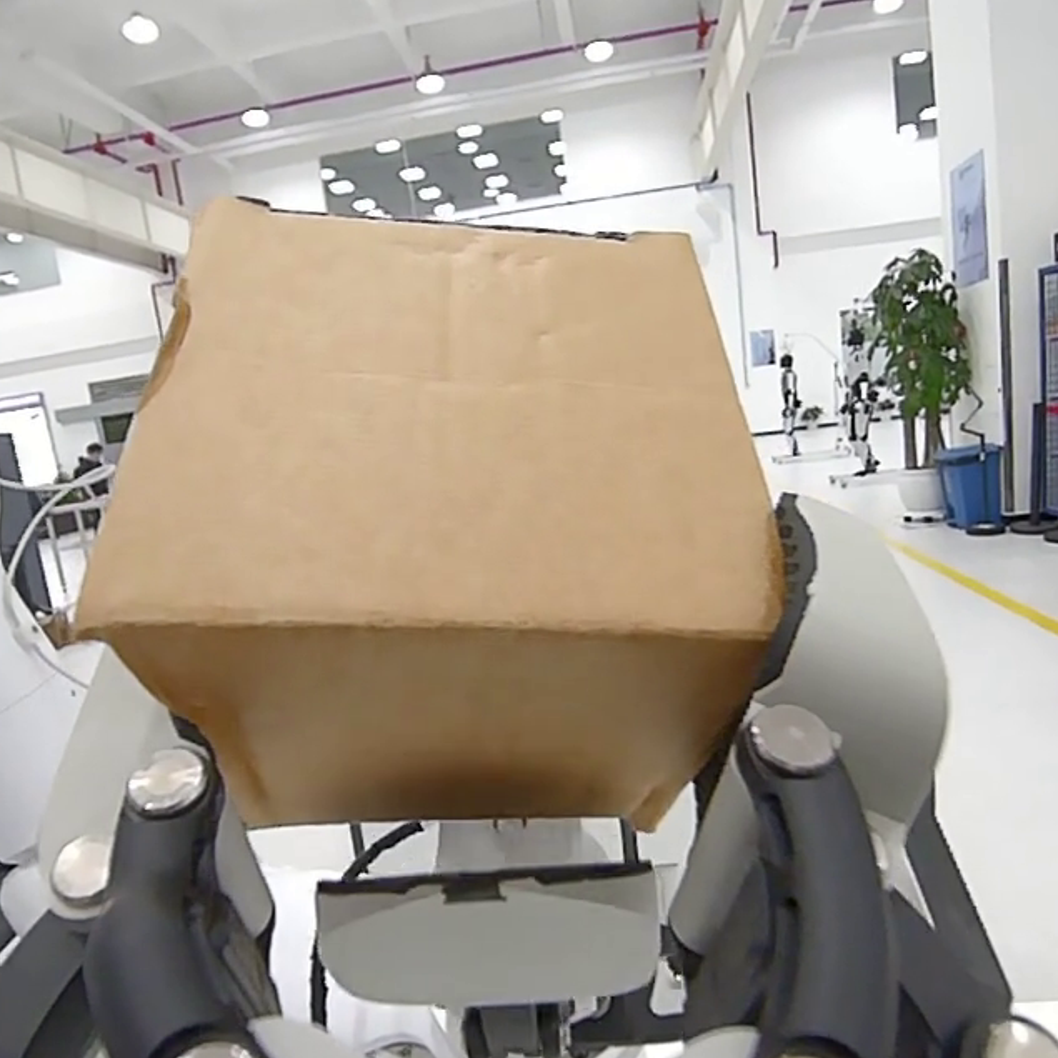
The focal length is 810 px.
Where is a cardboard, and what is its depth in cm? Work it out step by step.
Position in the image: (439, 532)
Edges: (111, 501), (780, 554)
Size in the image = √((780 - 111)² + (554 - 501)²) = 671 px
Actual size ≈ 7.8 cm
Distance from the camera = focal length × actual size / size in the image = 810 × 7.8 / 671 = 9.4 cm
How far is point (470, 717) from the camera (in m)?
0.101
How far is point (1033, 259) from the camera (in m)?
4.219
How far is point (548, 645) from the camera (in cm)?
9.0
